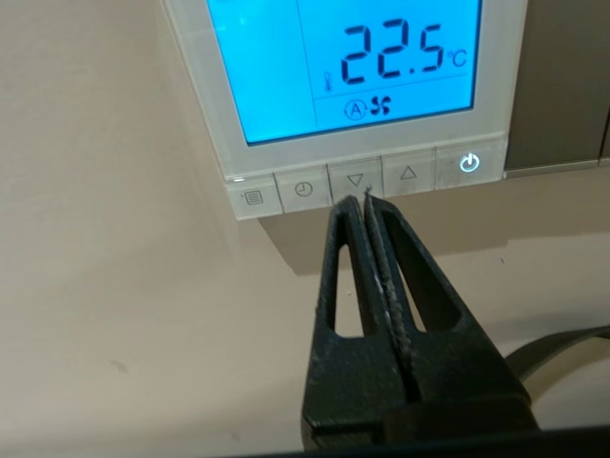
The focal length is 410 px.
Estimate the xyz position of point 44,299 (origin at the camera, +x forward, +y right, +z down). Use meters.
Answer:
(0.173, -0.110, 0.030)

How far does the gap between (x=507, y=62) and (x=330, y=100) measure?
0.151 feet

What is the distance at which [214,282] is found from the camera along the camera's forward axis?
170 millimetres

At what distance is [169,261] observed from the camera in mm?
163

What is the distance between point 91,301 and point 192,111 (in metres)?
0.10

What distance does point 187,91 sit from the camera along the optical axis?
0.12 m

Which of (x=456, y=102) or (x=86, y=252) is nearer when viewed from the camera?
(x=456, y=102)

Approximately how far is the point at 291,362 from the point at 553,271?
127 mm

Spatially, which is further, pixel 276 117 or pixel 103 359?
pixel 103 359

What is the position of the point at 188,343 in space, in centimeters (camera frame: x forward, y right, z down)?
(19.5, -5.5, 5.4)

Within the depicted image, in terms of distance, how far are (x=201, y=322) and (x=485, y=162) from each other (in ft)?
0.44

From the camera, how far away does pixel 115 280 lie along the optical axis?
6.61 inches

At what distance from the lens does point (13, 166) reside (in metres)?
0.14

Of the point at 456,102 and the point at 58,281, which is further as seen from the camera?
the point at 58,281

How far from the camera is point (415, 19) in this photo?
9.8 centimetres

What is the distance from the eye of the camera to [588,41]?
10.3 cm

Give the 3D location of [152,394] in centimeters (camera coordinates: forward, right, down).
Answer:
(22.0, -8.1, 8.9)

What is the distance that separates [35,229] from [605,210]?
0.702 ft

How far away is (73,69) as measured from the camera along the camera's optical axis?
11.7cm

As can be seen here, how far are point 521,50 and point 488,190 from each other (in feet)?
0.18

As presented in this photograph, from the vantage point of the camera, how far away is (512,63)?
0.341ft
